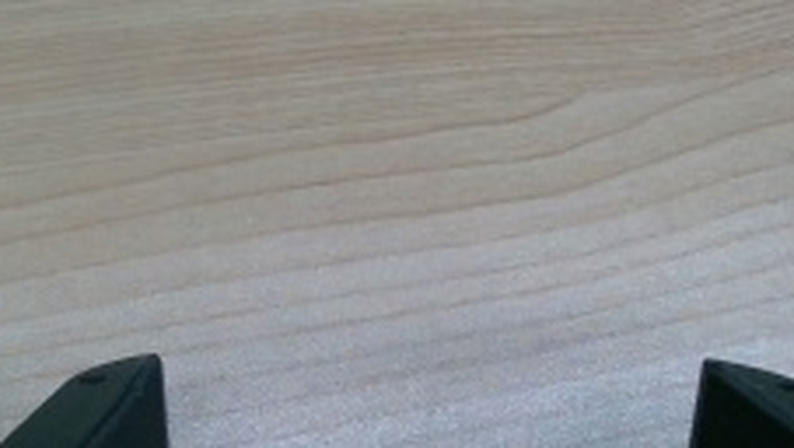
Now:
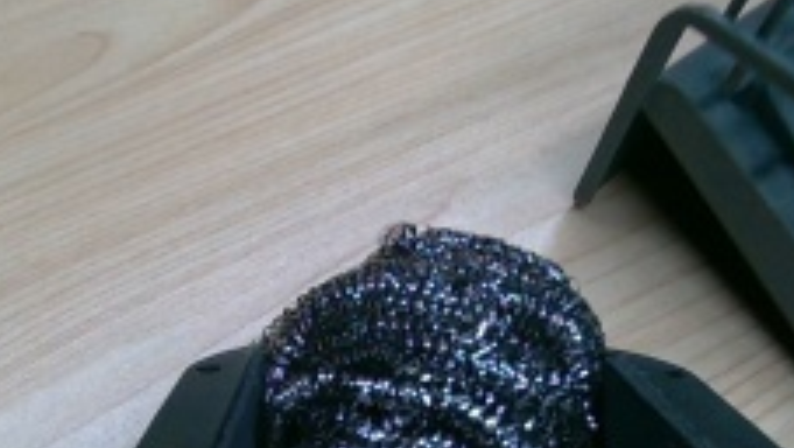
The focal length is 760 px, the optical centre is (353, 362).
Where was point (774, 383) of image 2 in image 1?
out of view
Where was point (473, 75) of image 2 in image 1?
out of view
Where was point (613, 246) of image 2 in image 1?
out of view
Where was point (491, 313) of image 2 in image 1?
out of view
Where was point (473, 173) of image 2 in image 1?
out of view
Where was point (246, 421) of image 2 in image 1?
on the gripper
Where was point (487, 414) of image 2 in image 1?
out of view
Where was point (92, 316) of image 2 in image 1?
out of view
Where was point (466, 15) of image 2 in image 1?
out of view
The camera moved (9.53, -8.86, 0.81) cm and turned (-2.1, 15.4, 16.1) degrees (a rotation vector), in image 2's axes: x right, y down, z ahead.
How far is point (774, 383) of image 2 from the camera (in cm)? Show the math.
Same point in image 1: out of view, so can't triangulate
Depth by eye ≈ 17.4 cm
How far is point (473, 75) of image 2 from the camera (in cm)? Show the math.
Same point in image 1: out of view, so can't triangulate
Depth by eye ≈ 21.2 cm
